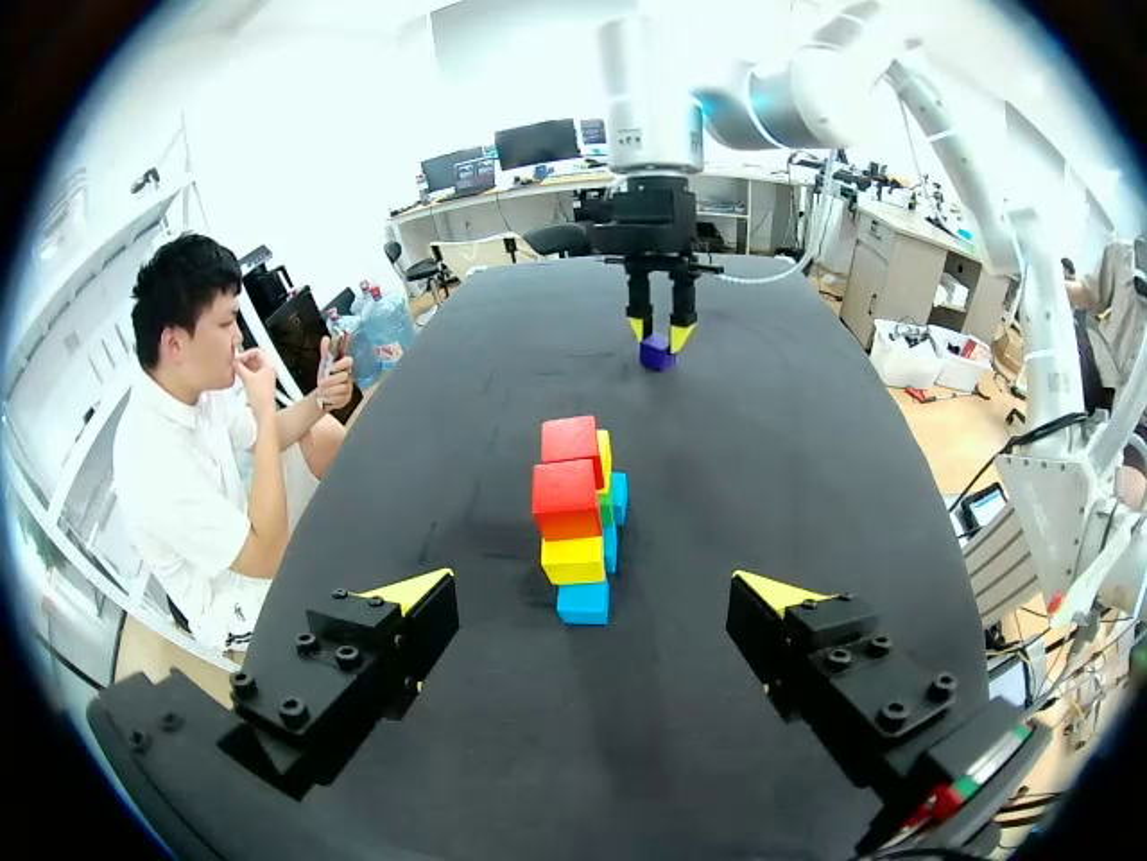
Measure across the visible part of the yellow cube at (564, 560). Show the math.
Actual size ≈ 3.1 cm
Opposite edges: (541, 562), (602, 559)
Size in pixels = √((602 - 541)² + (562 - 559)²) = 61 px
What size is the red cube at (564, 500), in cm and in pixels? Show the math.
Actual size ≈ 3.8 cm
Opposite edges: (560, 463), (569, 538)
Size in pixels = √((569 - 560)² + (538 - 463)²) = 76 px
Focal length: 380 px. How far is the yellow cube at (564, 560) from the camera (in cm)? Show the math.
Depth = focal length · actual size / size in pixels = 380 · 3.1 / 61 = 19.3 cm
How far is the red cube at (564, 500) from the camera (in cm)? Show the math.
Depth = focal length · actual size / size in pixels = 380 · 3.8 / 76 = 19.0 cm
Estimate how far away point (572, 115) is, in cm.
208.5
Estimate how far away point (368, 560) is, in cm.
28.9
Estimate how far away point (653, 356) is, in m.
0.417
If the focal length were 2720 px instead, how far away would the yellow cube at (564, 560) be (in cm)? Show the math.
Depth = focal length · actual size / size in pixels = 2720 · 3.1 / 61 = 138.2 cm
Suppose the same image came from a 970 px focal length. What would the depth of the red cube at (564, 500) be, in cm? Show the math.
Depth = focal length · actual size / size in pixels = 970 · 3.8 / 76 = 48.5 cm
